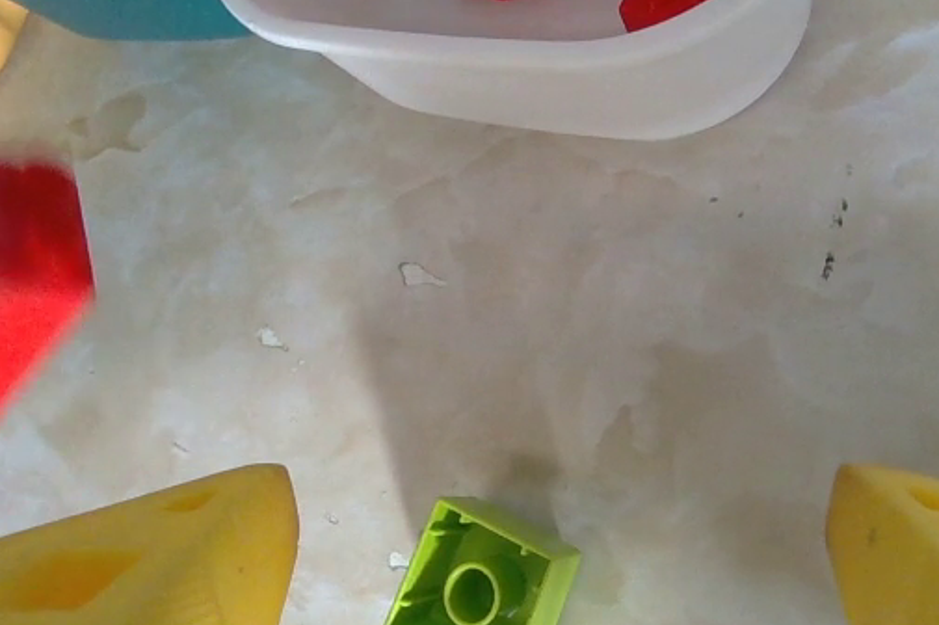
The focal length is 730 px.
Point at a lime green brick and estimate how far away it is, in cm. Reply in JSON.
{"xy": [480, 598], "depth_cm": 16.5}
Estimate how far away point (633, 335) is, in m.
0.188
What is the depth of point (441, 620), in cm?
16.8
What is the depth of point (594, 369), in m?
0.189
